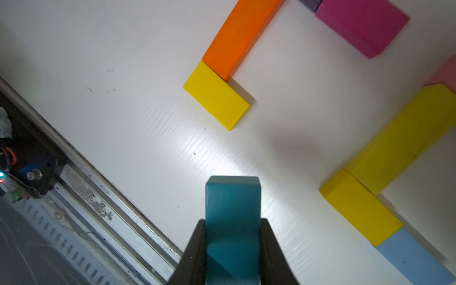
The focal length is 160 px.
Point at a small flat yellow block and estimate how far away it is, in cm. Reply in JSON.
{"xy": [217, 95], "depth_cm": 14.9}
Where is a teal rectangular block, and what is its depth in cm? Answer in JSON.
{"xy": [233, 209], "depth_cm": 8.1}
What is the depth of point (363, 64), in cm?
13.8
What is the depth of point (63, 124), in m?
0.20
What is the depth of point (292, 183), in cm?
16.0
